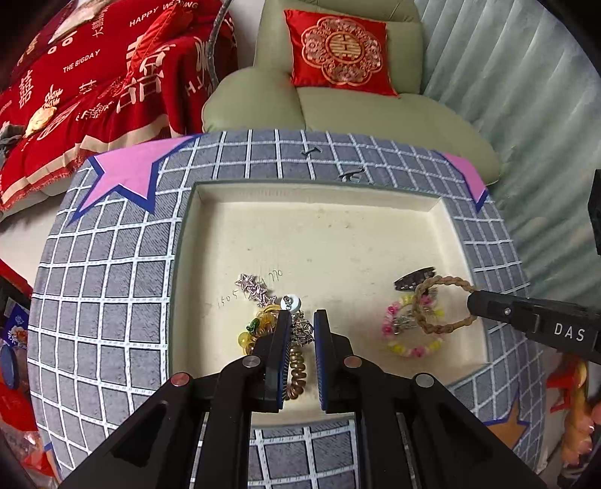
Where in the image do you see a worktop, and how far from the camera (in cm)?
(105, 285), 17.3 cm

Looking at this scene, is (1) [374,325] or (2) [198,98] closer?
(1) [374,325]

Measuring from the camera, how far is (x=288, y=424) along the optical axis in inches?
5.02

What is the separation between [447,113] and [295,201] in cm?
87.6

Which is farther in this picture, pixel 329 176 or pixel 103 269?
pixel 329 176

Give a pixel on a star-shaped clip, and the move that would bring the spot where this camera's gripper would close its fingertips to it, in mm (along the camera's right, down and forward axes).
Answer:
[255,288], offset (-40, -8, 64)

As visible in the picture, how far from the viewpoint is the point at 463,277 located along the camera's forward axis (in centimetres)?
21.7

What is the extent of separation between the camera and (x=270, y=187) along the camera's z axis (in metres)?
0.221

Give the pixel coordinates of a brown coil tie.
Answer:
[296, 370]

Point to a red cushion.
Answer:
(338,52)

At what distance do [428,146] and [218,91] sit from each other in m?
0.586

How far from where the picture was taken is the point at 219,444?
0.039 metres

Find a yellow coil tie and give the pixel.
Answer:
[262, 320]

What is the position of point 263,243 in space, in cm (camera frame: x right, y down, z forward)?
(-3.8, -1.3, 21.7)

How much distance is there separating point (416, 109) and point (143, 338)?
0.979 metres

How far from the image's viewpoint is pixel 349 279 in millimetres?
214

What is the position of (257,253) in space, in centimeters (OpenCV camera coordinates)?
(-4.2, -0.3, 21.1)

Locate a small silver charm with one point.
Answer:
[302, 330]

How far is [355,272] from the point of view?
0.218 meters

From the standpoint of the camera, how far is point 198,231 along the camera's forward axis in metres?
0.207

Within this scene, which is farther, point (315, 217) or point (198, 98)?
point (198, 98)

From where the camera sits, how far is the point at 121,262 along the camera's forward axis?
0.614 feet

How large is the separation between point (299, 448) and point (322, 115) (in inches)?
26.05
